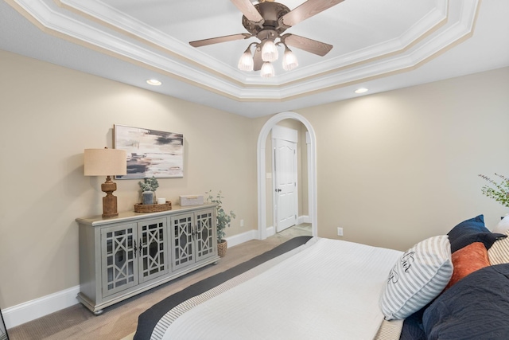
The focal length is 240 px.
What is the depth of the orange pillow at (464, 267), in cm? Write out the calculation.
Edges: (446, 287), (490, 262)
True size ≈ 23.4 cm
Size in pixels = √((490 − 446)² + (287 − 262)²) = 51 px
Distance from the camera = focal length × true size / size in pixels = 240 × 23.4 / 51 = 110.1 cm
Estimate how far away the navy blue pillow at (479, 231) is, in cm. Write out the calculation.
Edges: (452, 253), (503, 233)
True size ≈ 33.0 cm
Size in pixels = √((503 − 452)² + (253 − 233)²) = 55 px
Distance from the camera = focal length × true size / size in pixels = 240 × 33.0 / 55 = 144.0 cm
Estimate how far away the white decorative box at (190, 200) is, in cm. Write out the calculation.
Edges: (179, 201), (204, 200)
True size ≈ 33.1 cm
Size in pixels = √((204 − 179)² + (201 − 200)²) = 25 px
Distance from the camera = focal length × true size / size in pixels = 240 × 33.1 / 25 = 317.8 cm
